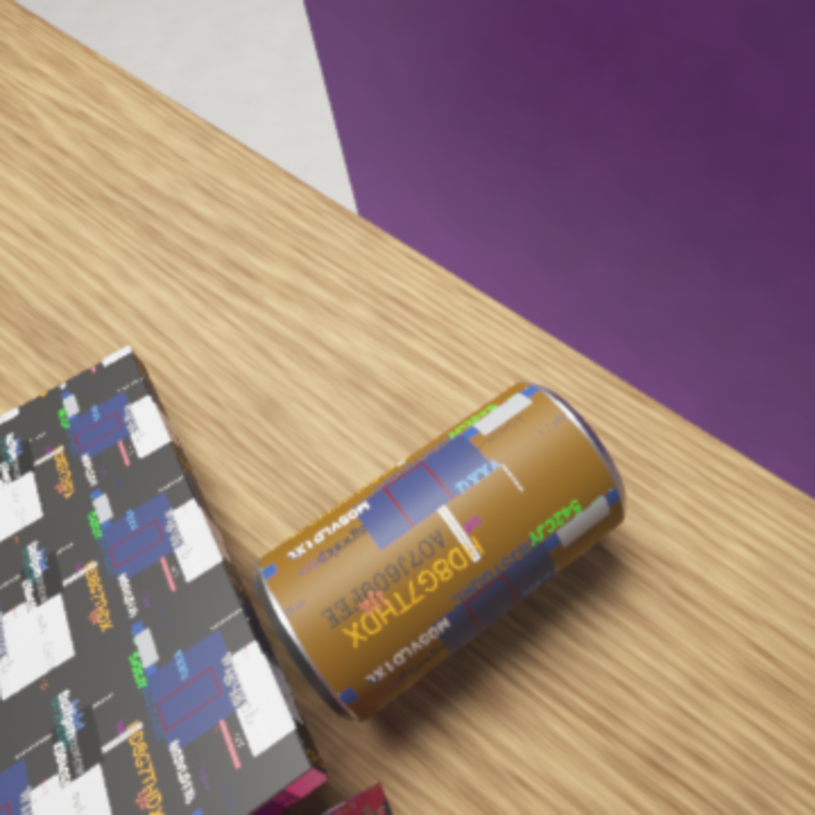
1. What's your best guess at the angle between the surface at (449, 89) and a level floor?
90°.
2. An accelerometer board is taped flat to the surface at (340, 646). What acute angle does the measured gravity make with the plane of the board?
65°.
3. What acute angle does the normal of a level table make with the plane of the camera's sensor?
66°.
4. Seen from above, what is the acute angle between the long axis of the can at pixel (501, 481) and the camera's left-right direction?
34°.
